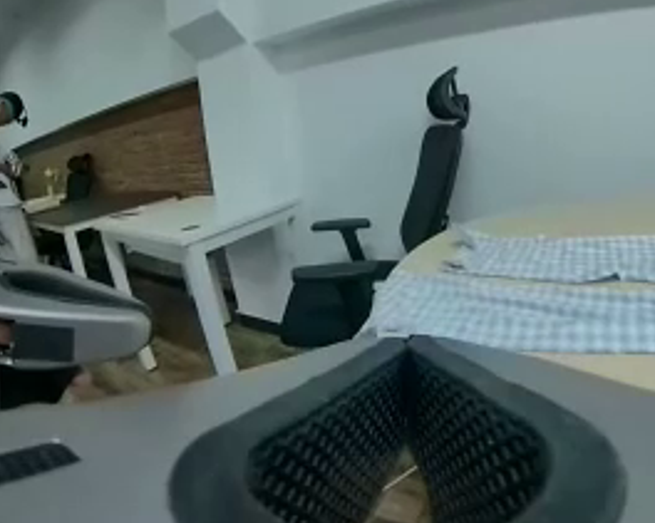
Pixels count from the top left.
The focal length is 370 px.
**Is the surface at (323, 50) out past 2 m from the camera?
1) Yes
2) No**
2

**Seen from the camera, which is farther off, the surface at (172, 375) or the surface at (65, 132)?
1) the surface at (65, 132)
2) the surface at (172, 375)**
1

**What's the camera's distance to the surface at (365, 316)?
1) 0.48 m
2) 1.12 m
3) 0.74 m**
2

